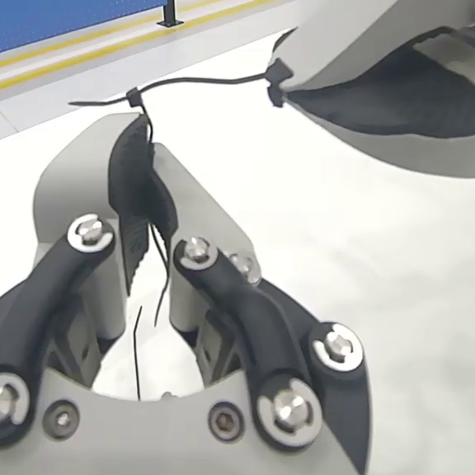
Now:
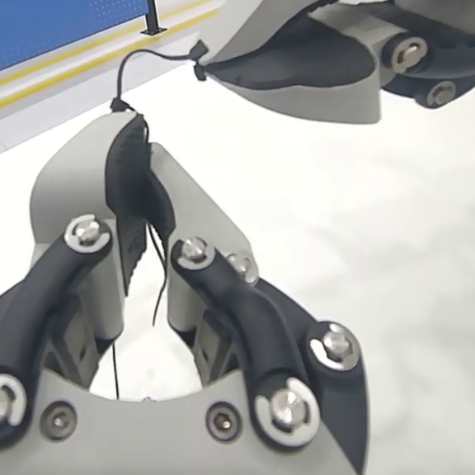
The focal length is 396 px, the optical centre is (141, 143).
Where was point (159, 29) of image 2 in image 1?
[176, 21]
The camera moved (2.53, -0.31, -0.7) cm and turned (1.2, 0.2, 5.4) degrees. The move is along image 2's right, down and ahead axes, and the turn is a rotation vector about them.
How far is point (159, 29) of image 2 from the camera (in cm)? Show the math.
Same point in image 1: (176, 21)
Lens distortion: small
Corrected for the turn = (176, 21) rotated by (-1.2, -0.2, -5.4) degrees = (163, 27)
Shift in x = 163 - 159 = 4 px, too small to triangulate
Depth ≈ 260.0 cm
